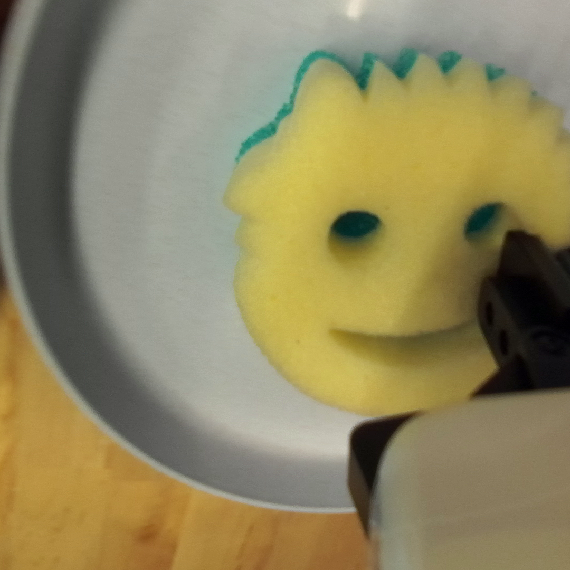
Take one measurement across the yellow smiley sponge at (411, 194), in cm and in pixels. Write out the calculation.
Physical size: about 9.3 cm
Edge pixels: (289, 381), (490, 76)
Apparent size = sqrt((490 - 289)^2 + (381 - 76)^2) = 365 px
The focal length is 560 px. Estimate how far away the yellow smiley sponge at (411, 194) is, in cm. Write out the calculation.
Depth = focal length * physical size / apparent size = 560 * 9.3 / 365 = 14.3 cm
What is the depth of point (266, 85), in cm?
15.8
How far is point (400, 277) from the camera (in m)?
0.149
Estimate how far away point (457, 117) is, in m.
0.131
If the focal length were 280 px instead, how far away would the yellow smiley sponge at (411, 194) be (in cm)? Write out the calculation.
Depth = focal length * physical size / apparent size = 280 * 9.3 / 365 = 7.1 cm
